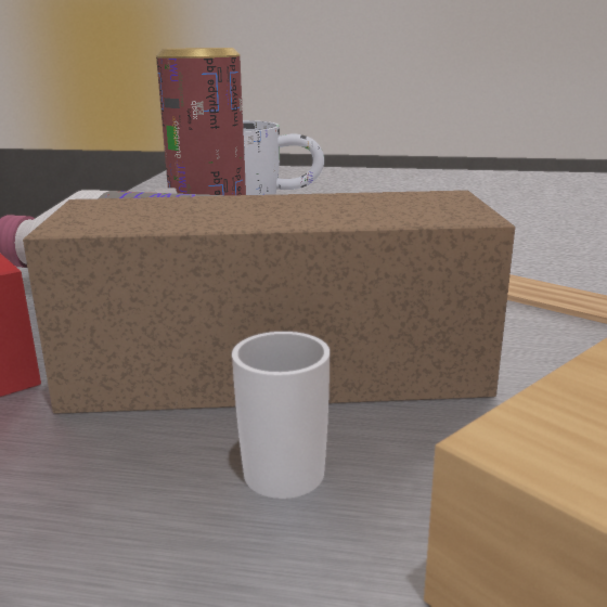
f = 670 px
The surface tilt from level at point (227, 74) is 90°.
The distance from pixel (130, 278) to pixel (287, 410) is 86 mm.
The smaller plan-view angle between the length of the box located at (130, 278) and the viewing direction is 87°.
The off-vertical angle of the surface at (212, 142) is 0°.
